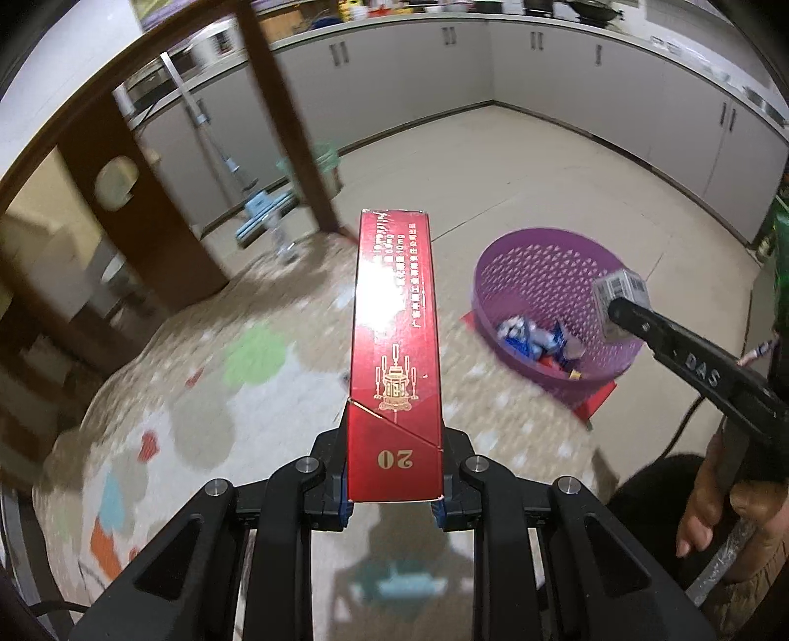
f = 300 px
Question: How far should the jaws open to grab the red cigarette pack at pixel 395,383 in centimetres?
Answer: Something like 2.2 cm.

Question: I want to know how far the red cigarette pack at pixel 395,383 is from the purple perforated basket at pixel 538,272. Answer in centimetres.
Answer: Roughly 39.8 cm in a straight line.

